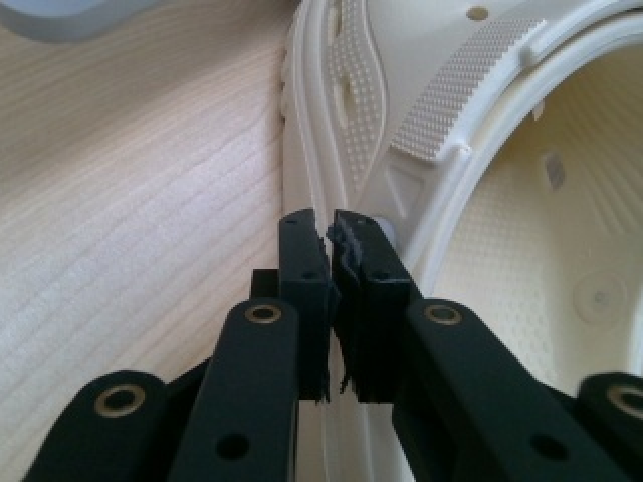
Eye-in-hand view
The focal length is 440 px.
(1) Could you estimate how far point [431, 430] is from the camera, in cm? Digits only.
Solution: 7.1
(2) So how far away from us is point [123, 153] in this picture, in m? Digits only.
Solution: 0.144
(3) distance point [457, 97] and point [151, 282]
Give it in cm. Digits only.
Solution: 10.2
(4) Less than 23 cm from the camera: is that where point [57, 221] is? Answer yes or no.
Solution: Yes.
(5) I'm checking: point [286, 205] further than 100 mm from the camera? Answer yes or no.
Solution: Yes.
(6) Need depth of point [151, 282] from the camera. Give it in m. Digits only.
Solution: 0.135
